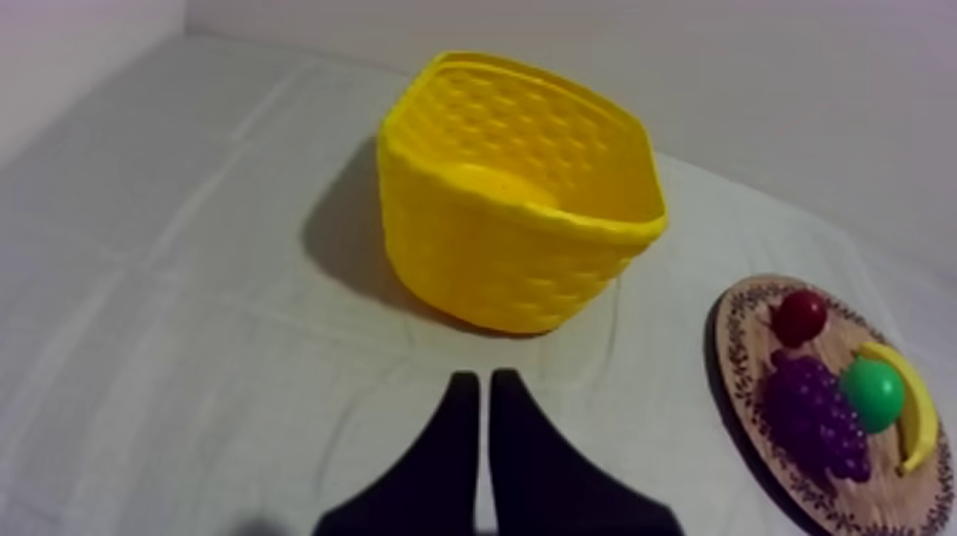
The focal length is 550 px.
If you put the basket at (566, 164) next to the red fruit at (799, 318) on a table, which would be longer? the basket
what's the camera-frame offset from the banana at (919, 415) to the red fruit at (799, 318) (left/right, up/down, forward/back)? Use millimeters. left by 132 millimeters, then up by 97 millimeters, then forward by 54 millimeters
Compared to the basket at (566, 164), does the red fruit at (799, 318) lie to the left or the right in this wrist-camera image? right
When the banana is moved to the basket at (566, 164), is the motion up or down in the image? up
